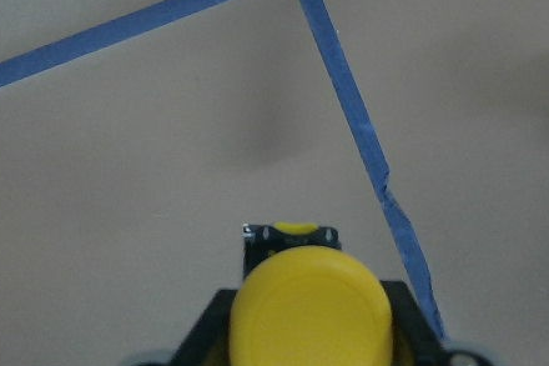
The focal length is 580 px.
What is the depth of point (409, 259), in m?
0.267
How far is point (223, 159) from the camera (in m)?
0.262
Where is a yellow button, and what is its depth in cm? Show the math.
Location: (312, 341)
Endpoints: (230, 327), (391, 327)
Size in the image = 391 - 230 = 161 px
True size ≈ 3.8 cm
Distance from the camera = focal length × true size / size in the image = 580 × 3.8 / 161 = 13.7 cm
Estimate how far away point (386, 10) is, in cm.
26.5
